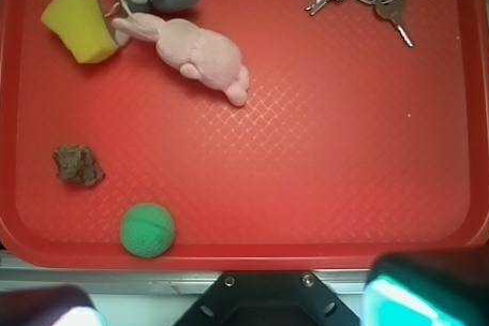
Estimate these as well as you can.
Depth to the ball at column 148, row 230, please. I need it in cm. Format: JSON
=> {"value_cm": 24.5}
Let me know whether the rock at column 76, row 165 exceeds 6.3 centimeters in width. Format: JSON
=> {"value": false}
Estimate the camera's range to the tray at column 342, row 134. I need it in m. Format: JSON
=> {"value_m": 0.279}
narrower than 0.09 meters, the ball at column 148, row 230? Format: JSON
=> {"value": true}
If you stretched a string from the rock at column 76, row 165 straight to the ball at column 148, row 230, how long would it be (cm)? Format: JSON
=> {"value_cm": 6.8}
